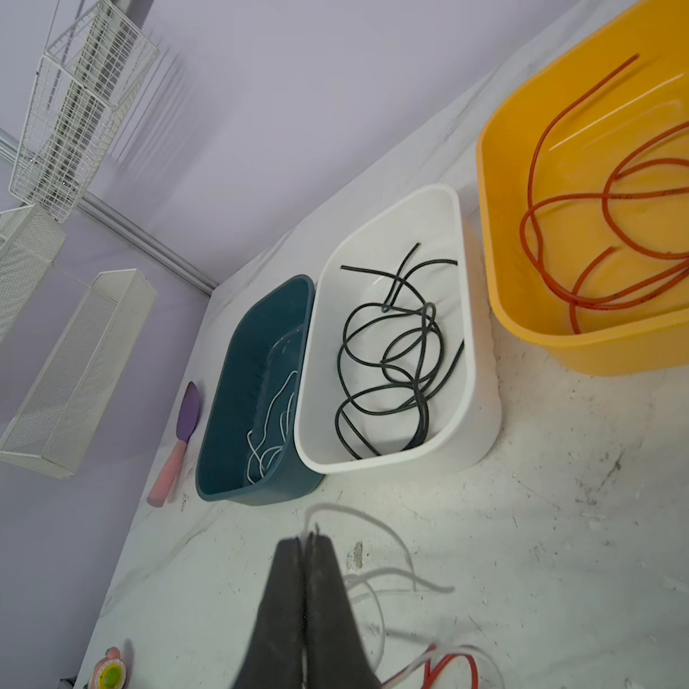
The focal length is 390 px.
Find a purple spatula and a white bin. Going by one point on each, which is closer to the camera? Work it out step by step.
Purple spatula: at (190, 402), depth ≈ 68.8 cm
White bin: at (424, 217), depth ≈ 38.3 cm
Depths: 38.3 < 68.8
Closer: white bin
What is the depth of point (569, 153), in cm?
33.0
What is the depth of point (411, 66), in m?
0.52
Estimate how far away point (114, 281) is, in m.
0.72
